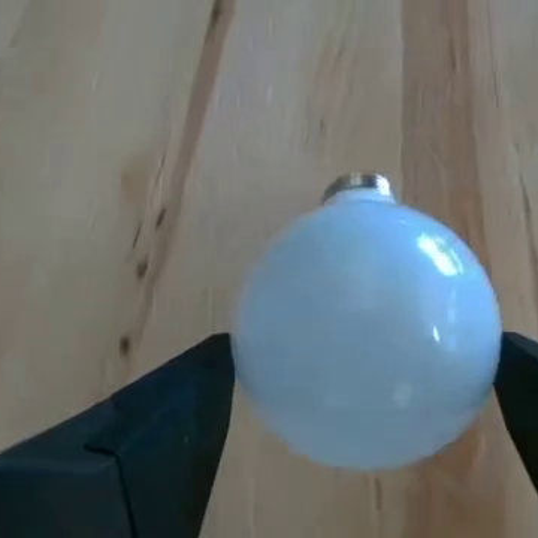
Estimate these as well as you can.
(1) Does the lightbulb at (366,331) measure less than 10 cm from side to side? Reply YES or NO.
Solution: YES
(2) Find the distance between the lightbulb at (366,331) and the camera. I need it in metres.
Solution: 0.09 m
